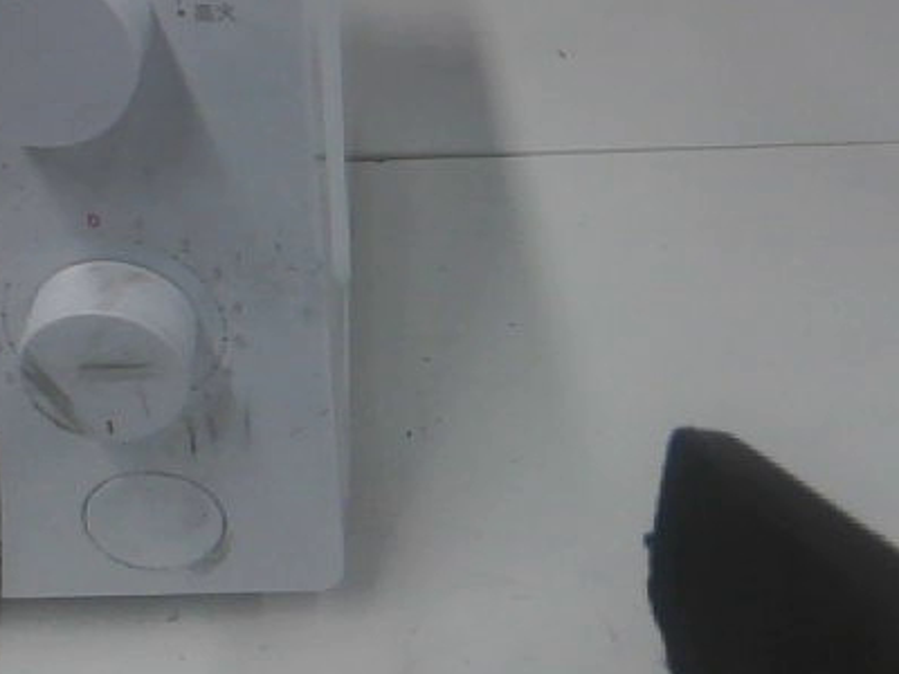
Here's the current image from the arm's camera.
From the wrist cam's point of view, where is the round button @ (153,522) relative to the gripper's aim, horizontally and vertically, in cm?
left by 4.0 centimetres, down by 9.8 centimetres
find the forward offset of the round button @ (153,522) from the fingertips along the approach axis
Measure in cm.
13.6 centimetres
